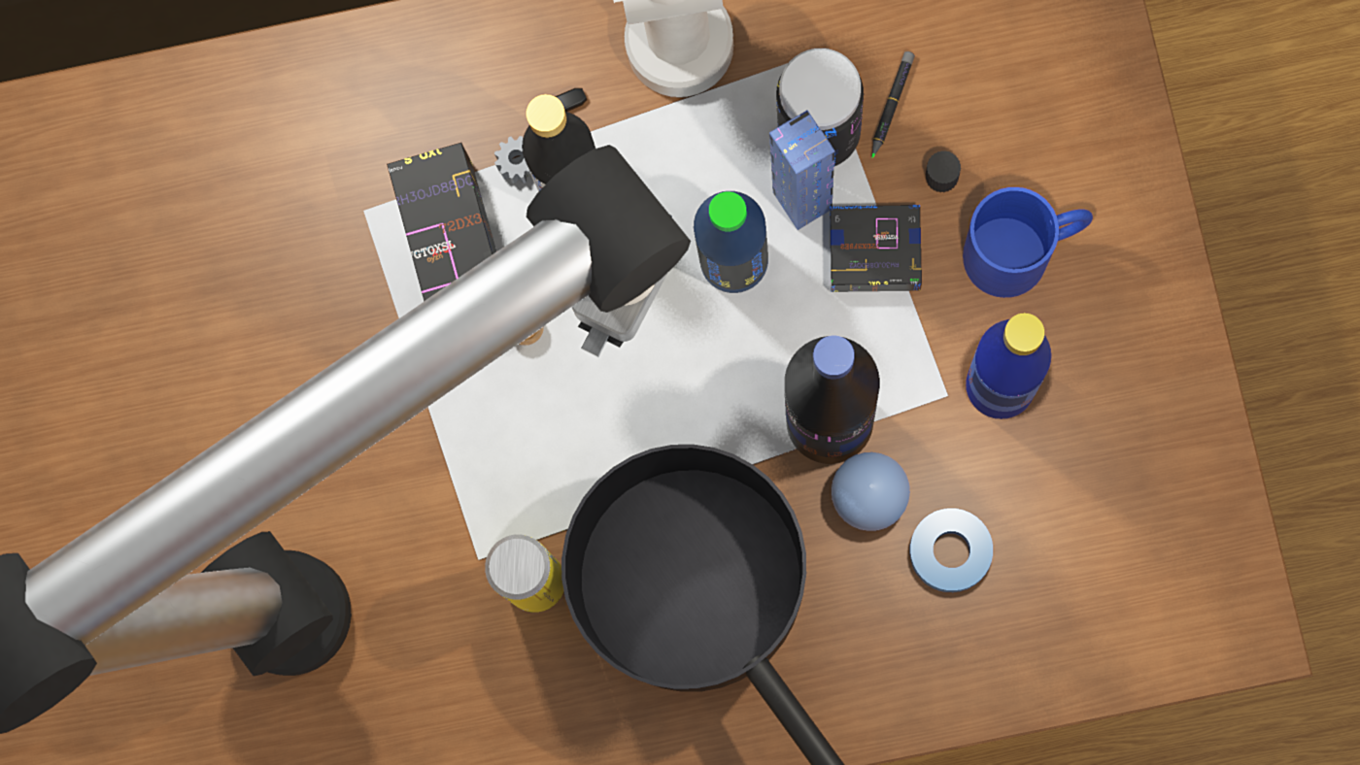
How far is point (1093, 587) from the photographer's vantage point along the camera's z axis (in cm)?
200.3

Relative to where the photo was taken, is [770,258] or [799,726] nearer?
[799,726]

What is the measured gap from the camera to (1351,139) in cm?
283.5

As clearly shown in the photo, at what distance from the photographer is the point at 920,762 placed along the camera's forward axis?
8.957 ft

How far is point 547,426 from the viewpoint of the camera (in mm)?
2051

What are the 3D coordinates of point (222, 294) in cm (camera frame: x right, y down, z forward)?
(-40.7, -7.8, 209.0)

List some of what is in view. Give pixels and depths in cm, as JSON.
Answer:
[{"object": "pot", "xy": [692, 577], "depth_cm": 201.7}]

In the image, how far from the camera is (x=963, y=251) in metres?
2.061

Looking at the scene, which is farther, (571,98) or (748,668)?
(571,98)

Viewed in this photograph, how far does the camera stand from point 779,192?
2038 mm

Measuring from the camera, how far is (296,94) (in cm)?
212.0

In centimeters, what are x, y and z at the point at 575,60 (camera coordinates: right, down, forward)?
(-9.4, -29.0, 211.2)

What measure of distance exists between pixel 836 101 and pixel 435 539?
513mm

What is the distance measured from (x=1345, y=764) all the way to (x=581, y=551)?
1142 mm

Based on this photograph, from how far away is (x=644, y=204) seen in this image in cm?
163.6

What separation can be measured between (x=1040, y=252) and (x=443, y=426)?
54.5cm

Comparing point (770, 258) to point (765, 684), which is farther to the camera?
point (770, 258)

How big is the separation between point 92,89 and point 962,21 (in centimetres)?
78.9
